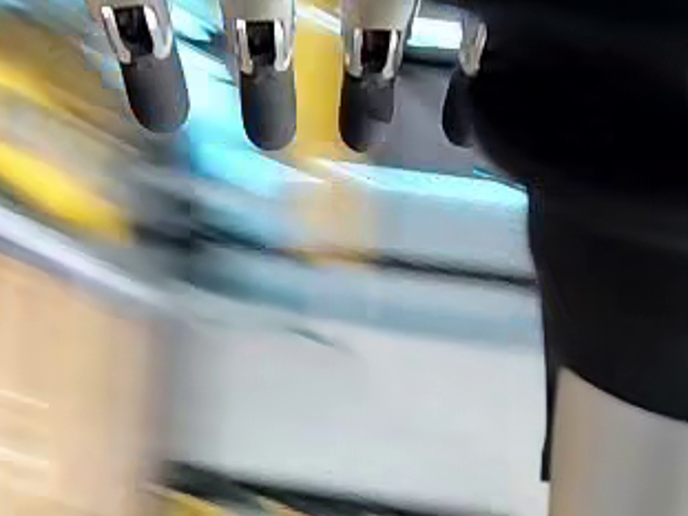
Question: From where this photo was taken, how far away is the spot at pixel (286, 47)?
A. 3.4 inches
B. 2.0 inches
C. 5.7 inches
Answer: C

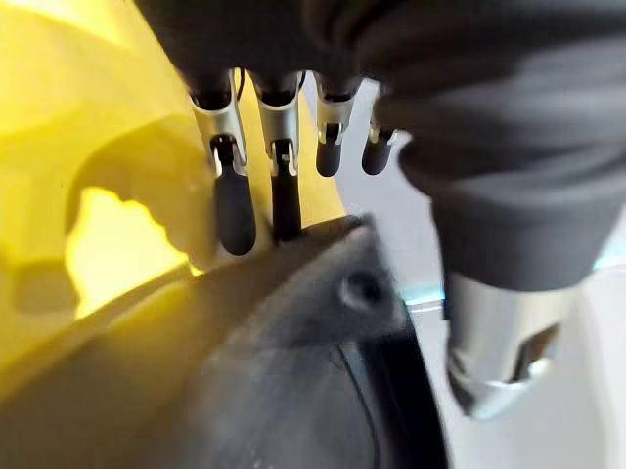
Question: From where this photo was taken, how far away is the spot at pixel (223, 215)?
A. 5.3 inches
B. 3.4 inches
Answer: B

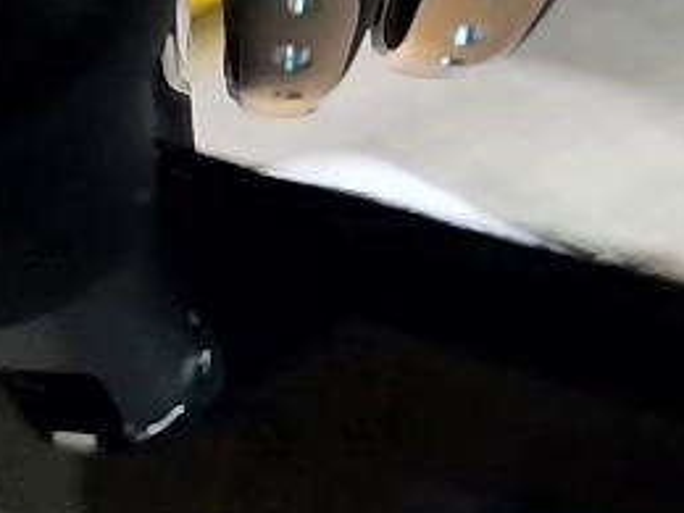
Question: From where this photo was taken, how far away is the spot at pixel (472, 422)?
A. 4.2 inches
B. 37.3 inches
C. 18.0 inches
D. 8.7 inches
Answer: A

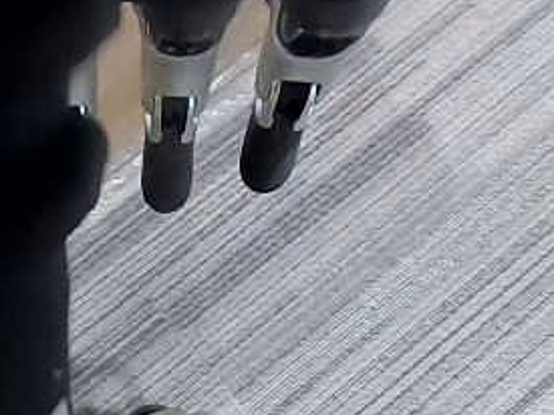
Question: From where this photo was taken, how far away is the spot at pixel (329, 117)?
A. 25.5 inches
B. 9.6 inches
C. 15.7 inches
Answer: A

